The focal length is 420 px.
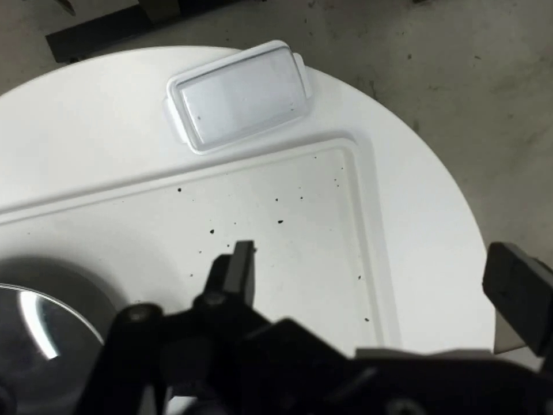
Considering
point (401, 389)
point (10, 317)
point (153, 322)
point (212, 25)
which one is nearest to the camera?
point (401, 389)

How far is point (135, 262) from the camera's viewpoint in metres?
0.566

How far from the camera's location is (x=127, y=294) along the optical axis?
57.4cm

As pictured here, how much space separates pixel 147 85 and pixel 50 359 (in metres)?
0.380

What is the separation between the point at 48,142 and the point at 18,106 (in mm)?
51

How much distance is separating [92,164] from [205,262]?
190mm

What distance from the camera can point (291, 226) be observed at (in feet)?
1.913

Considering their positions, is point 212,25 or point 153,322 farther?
point 212,25

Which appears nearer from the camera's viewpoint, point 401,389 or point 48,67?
point 401,389

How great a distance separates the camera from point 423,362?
94mm

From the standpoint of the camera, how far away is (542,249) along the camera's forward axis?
1.421 meters

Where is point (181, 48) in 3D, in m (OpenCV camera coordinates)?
(-0.115, -0.191, 0.514)

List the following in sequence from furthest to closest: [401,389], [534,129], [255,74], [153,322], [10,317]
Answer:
[534,129] → [10,317] → [255,74] → [153,322] → [401,389]

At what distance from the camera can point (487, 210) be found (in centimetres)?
136.5

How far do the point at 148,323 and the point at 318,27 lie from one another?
4.014 ft

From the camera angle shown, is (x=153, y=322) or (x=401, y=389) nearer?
(x=401, y=389)

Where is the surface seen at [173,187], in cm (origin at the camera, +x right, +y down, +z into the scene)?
(-13.4, -2.6, 55.3)

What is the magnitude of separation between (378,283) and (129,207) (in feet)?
1.174

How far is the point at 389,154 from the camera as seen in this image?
0.562 meters

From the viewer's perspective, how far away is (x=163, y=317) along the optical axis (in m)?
0.109

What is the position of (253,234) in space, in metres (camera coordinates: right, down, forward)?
(-0.032, 0.037, 0.578)

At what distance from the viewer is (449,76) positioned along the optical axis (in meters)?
1.254

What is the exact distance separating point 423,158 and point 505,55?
0.934 m
